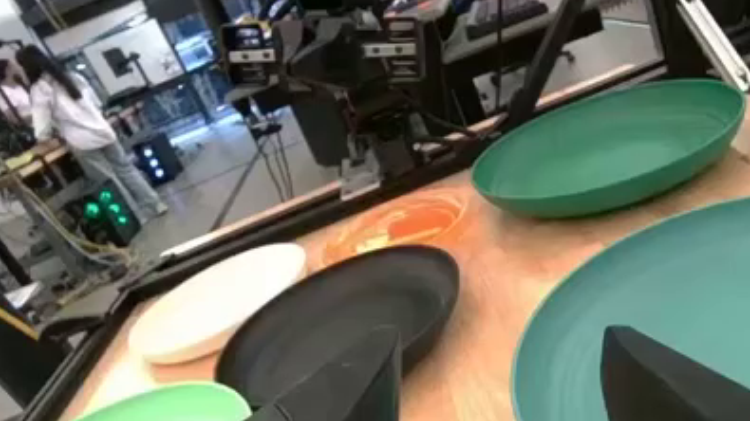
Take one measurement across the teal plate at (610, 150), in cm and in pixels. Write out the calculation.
Physical size ≈ 23.4 cm
Edges: (481, 194), (742, 107)
Size in pixels = sqrt((742 - 481)^2 + (194 - 107)^2) = 275 px
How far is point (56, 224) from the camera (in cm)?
428.5
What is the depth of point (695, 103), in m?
0.567
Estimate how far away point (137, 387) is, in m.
0.537
